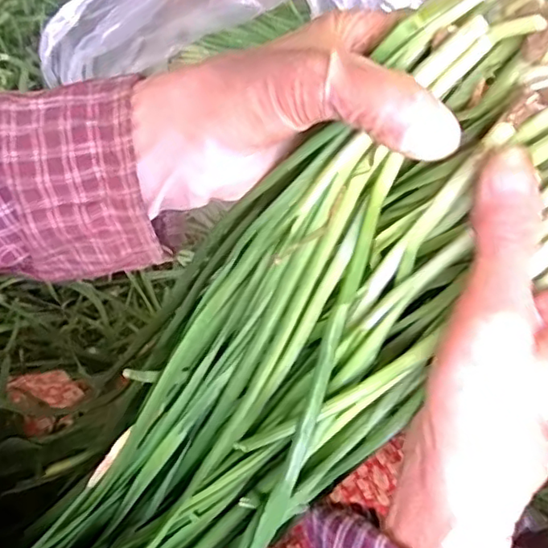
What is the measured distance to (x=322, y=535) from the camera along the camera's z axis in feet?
0.83

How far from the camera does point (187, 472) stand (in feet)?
0.93

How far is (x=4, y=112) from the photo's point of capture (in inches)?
9.87

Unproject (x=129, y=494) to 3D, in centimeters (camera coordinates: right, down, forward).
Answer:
(-7.4, 11.1, 29.3)

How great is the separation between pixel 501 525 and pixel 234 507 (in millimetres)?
123

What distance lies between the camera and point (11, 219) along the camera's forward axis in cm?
27.3

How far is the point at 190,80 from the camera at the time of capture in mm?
241

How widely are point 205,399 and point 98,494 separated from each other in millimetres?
79

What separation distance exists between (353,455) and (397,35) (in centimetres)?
16.4

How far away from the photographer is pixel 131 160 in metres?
0.25

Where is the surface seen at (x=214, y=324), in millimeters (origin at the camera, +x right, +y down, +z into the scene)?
(-29, 23, 271)

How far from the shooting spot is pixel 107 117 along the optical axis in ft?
0.81

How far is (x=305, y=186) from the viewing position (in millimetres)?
249

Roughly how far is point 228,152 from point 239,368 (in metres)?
0.09

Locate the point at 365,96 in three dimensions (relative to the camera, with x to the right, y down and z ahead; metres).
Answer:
(0.029, -0.059, 0.216)

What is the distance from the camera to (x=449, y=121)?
0.737 ft
